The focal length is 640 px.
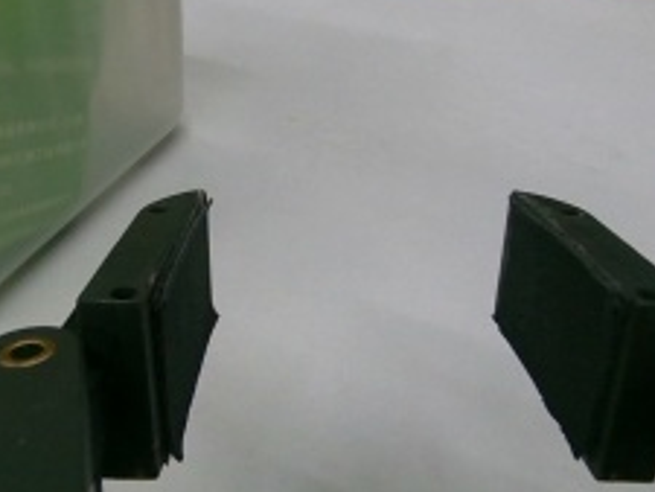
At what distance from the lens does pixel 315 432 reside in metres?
0.142

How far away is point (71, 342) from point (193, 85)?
20.3 centimetres

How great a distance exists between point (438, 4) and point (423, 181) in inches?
6.11

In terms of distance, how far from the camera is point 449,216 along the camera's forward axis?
197 millimetres

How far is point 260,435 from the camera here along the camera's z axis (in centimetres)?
14.0

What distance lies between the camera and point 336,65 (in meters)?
0.271

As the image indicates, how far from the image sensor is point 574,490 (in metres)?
0.134

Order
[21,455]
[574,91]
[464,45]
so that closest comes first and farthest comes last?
[21,455] → [574,91] → [464,45]

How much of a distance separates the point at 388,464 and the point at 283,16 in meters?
0.240

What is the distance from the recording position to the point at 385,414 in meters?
0.146

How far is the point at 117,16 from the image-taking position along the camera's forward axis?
0.169 meters

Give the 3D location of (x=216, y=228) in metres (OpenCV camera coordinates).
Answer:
(-0.034, -0.005, 0.191)

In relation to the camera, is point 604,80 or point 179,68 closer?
point 179,68

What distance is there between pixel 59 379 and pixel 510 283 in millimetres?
66

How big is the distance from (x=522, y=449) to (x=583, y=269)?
7.3 centimetres

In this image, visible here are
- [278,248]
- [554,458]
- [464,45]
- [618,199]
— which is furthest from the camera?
[464,45]

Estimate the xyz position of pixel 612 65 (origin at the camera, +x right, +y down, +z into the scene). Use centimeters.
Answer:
(12.4, -7.9, 27.6)

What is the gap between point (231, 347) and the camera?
0.158 m

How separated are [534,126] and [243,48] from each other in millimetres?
132

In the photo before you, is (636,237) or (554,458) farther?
(636,237)

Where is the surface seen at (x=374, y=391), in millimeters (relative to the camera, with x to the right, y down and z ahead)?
(11, 34, 150)

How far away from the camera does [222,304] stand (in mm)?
169

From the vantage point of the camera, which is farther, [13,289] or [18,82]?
[13,289]
